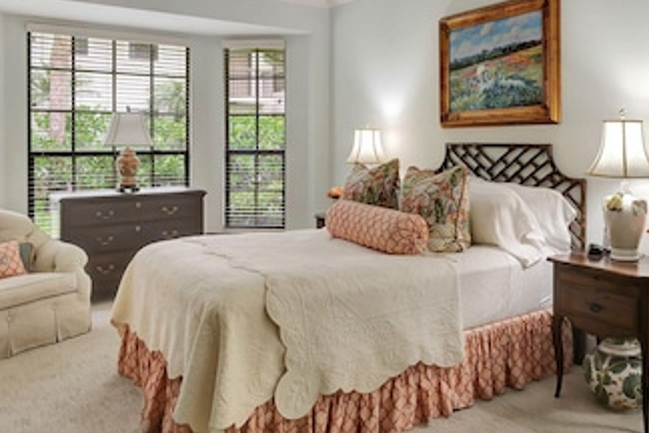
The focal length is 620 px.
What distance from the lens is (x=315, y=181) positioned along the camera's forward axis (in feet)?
21.3

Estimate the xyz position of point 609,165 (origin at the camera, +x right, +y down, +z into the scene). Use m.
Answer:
(1.54, -0.27, 3.10)

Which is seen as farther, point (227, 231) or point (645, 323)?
point (227, 231)

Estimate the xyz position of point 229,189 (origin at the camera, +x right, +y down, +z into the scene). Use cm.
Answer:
(-96, -32, 687)

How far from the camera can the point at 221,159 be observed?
6.79m

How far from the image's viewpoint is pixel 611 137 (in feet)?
10.2

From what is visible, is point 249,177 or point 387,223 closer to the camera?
point 387,223

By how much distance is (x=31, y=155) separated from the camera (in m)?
6.12

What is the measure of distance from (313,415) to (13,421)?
1.62 metres

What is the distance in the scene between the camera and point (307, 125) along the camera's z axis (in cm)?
646

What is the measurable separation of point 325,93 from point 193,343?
4153mm

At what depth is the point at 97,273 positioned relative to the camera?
19.1ft

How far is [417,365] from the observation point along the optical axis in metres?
3.11

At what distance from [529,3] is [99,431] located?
3468mm

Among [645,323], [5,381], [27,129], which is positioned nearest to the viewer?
[645,323]

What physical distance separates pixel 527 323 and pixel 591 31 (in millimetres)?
1814

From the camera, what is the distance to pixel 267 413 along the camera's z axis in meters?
2.80

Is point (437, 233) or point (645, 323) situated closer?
point (645, 323)

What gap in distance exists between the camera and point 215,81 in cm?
671

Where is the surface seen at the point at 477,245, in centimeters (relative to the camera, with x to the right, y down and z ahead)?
(91, 17, 358)

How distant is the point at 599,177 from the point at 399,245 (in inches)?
47.6

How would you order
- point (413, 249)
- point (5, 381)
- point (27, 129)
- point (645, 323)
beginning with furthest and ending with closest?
point (27, 129)
point (5, 381)
point (413, 249)
point (645, 323)

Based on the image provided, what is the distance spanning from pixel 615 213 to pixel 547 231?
612mm
